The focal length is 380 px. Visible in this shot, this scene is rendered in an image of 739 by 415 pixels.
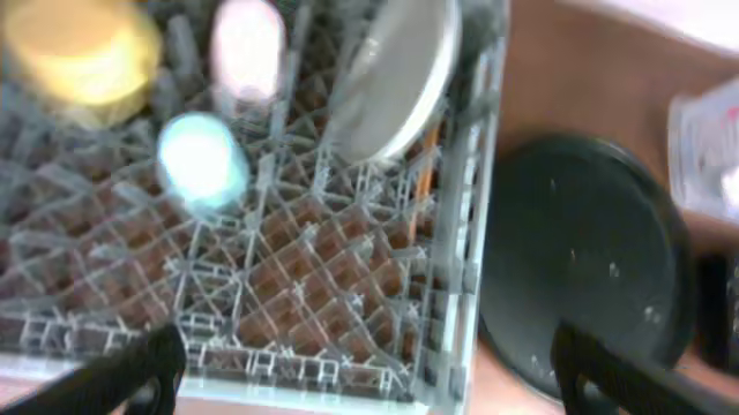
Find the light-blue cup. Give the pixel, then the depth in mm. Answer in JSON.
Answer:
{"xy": [203, 160], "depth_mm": 303}

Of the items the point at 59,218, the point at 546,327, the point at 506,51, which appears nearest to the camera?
the point at 59,218

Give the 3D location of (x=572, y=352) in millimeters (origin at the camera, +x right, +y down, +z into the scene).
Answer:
(47, 33, 87)

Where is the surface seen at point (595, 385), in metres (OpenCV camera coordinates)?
(0.048, 0.038, 0.079)

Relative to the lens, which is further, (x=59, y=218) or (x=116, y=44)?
(x=59, y=218)

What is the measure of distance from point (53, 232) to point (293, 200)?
228mm

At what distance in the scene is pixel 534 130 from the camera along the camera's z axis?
0.534m

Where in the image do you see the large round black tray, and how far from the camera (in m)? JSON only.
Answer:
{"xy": [589, 254], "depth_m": 0.514}

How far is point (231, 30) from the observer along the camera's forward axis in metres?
0.330

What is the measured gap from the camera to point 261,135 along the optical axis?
415mm

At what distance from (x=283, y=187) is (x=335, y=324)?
15.8cm

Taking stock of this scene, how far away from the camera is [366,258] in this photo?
16.64 inches

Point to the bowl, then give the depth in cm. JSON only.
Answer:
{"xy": [80, 52], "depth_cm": 30.8}

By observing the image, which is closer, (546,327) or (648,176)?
(546,327)

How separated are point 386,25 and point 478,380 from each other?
1.354ft

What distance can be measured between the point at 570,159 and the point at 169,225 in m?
0.524

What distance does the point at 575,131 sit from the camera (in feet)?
1.818

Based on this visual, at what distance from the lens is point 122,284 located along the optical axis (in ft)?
1.173

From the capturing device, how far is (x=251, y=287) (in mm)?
383

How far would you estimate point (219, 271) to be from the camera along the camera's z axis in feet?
1.239
